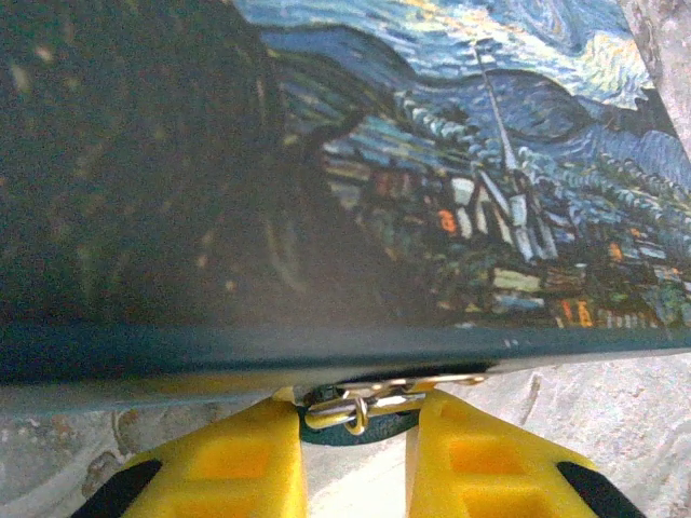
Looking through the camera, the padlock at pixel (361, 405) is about 3 inches away.
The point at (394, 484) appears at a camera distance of 5 inches.
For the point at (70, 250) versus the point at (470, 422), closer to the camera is the point at (70, 250).
